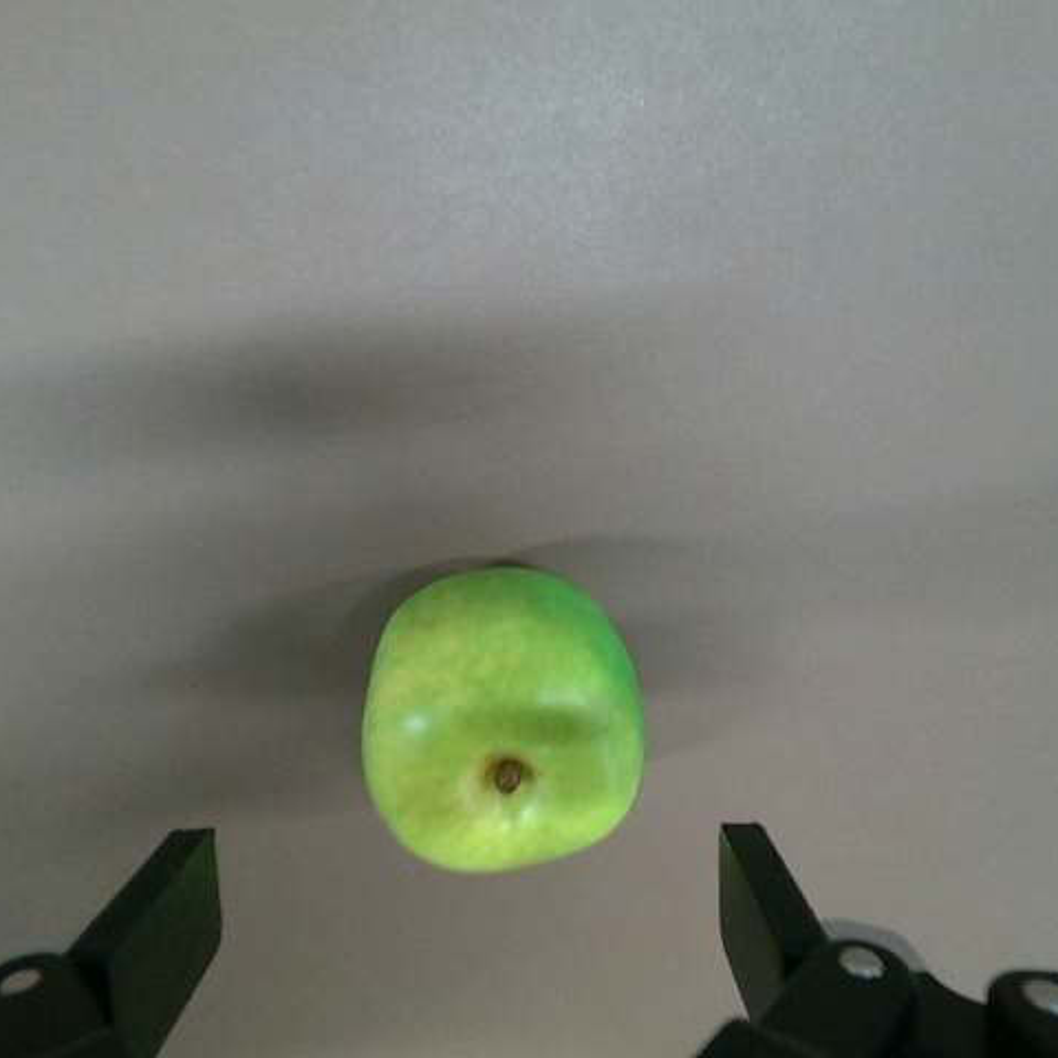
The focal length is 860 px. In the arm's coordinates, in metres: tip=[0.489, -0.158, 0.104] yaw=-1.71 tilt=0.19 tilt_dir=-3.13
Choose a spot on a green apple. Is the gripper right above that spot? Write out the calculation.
Green apple: pixel (503, 710)
Where the gripper would land: (474, 704)
Error right in the image ≈ 0.007 m
Error up in the image ≈ -0.001 m
Image right, in the arm's axes = (cos(yaw), sin(yaw)) = (cos(-1.71), sin(-1.71)) = (-0.139, -0.990)
Image up, in the arm's axes = (-sin(yaw), cos(yaw)) = (0.990, -0.139)
Move = error right · image right + error up · image up = 0.007 · (-0.139, -0.990) + (-0.001) · (0.990, -0.139) = (-0.002, -0.007) m
Target = tip + move = (0.489, -0.158) + (-0.002, -0.007) = (0.487, -0.165) m
Length of the move = √((-0.002)² + (-0.007)²) = 0.007 m
Lined up (within 0.02 m)? 0.007 < 0.02, so yes
